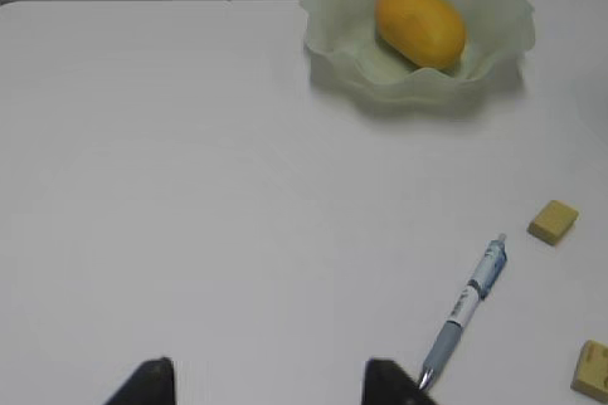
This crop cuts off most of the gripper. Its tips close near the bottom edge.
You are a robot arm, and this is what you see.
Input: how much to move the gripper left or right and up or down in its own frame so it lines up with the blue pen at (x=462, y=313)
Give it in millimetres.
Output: right by 133 millimetres; down by 120 millimetres
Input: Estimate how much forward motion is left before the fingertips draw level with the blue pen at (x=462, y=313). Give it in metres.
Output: 0.26 metres
